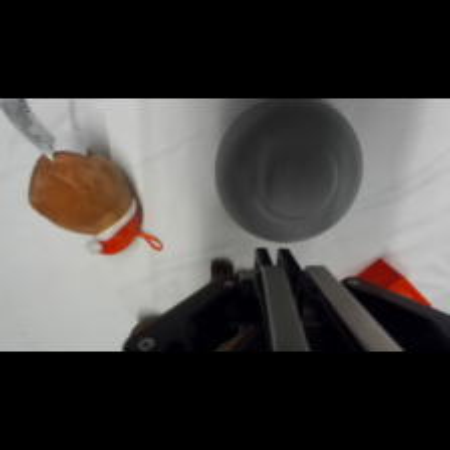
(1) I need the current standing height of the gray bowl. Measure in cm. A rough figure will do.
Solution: 6
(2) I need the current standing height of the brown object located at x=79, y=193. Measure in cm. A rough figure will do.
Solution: 8
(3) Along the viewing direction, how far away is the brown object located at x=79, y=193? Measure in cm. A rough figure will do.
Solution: 24
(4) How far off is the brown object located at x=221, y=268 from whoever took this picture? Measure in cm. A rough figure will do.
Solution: 34
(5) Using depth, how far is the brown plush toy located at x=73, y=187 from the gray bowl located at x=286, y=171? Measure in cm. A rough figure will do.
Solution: 21
